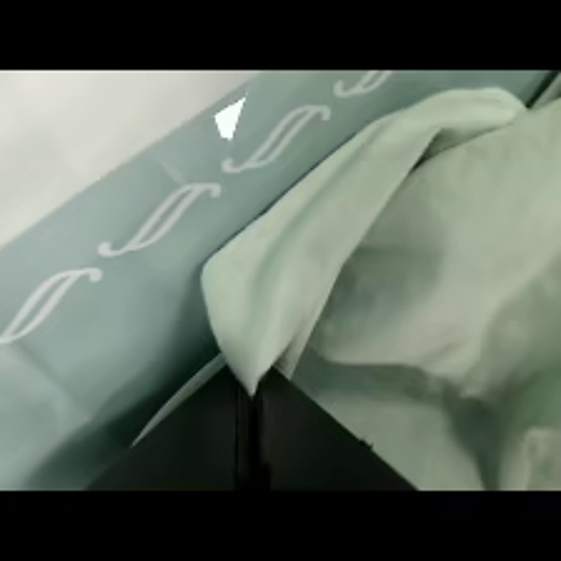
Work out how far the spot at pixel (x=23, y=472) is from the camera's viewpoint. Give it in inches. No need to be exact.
7in.
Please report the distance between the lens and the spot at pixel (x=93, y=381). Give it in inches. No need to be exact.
7in.
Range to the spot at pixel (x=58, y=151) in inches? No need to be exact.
5in.
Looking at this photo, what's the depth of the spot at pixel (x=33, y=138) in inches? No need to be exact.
5in.
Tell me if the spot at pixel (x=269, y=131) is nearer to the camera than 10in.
Yes.
